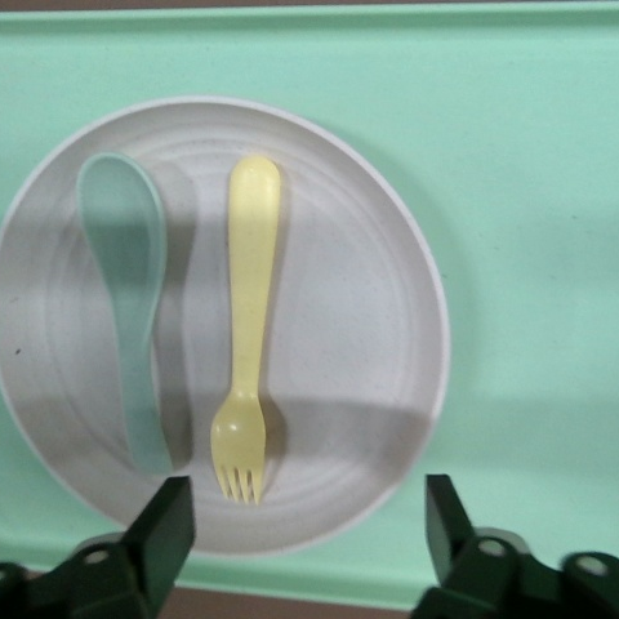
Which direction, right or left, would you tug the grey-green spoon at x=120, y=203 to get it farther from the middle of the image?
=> left
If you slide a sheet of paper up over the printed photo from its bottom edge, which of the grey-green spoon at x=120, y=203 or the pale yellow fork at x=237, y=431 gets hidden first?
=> the pale yellow fork
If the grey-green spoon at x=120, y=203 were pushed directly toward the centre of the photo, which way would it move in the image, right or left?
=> right
